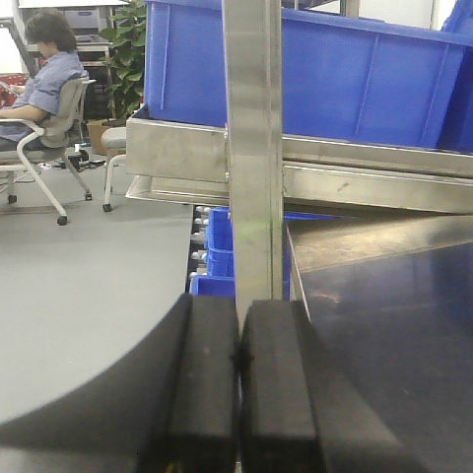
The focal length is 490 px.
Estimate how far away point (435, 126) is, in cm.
72.4
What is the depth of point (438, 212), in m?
0.63
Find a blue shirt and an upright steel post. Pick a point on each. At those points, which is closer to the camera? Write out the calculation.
Blue shirt: at (48, 87), depth ≈ 248.6 cm
Upright steel post: at (253, 148), depth ≈ 56.7 cm
Depths: 56.7 < 248.6
Closer: upright steel post
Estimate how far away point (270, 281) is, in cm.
62.6
